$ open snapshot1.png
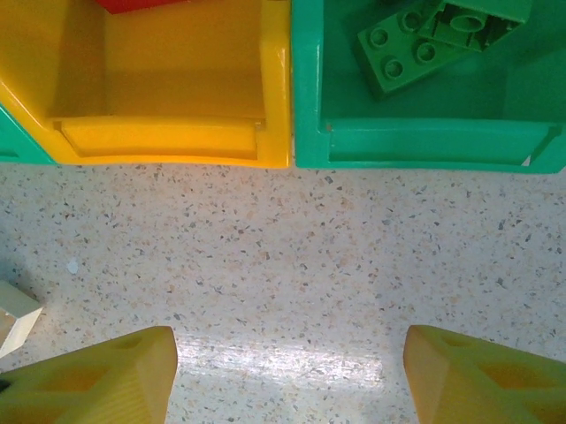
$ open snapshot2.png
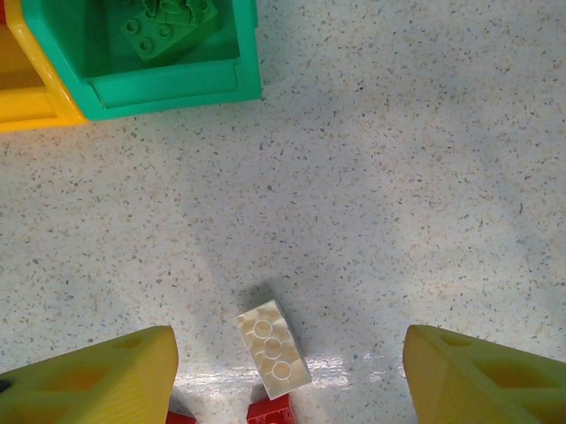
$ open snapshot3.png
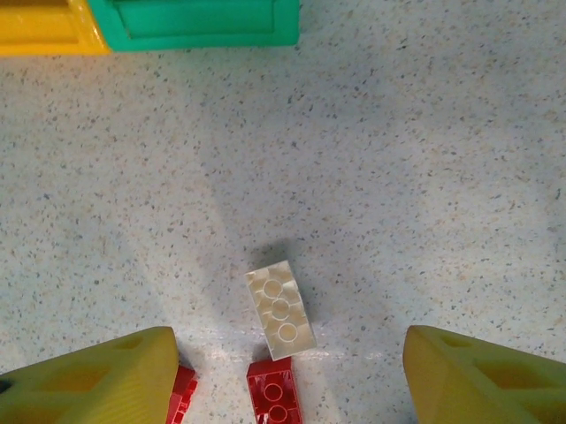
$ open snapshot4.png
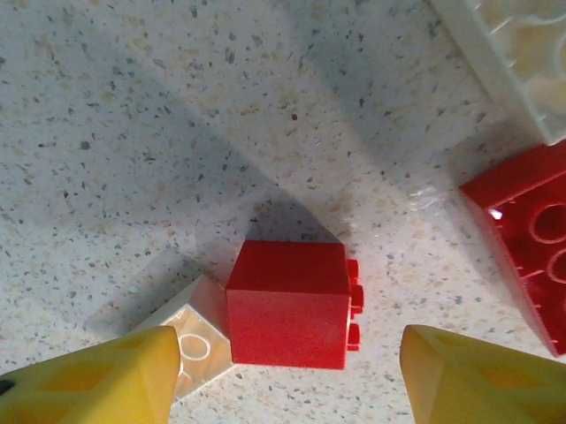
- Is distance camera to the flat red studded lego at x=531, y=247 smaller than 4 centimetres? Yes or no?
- No
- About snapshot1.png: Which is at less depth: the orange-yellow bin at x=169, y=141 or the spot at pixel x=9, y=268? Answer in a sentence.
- The orange-yellow bin at x=169, y=141 is nearer the lens.
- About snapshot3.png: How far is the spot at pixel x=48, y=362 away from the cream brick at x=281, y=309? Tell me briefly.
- 17.6 centimetres
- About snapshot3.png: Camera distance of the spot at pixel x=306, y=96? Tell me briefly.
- Around 24.6 centimetres.
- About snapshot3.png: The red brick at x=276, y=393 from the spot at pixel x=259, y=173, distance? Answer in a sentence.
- It comes to 15.6 centimetres.
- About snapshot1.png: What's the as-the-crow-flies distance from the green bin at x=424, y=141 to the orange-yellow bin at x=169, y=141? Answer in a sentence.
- I'd say 11.4 centimetres.
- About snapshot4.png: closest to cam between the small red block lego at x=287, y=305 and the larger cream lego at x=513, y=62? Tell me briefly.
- The larger cream lego, I think.
